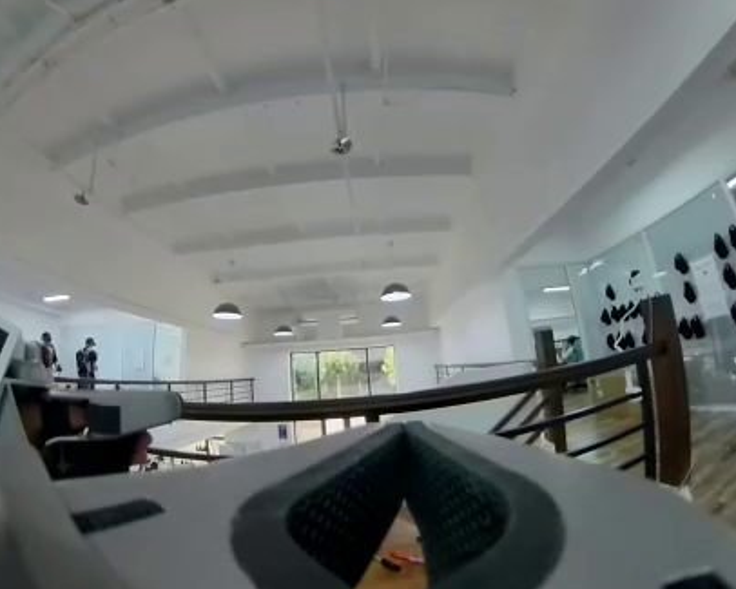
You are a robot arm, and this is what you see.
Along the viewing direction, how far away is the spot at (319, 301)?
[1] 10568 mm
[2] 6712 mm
2

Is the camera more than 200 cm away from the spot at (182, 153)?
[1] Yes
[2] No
1

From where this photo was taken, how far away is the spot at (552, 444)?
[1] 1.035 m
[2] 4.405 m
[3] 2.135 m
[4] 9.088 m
3

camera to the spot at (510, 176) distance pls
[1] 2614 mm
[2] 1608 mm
1

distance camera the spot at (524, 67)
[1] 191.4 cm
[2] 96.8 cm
1

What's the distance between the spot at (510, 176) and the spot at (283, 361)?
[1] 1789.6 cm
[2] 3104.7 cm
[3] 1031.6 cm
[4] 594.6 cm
4

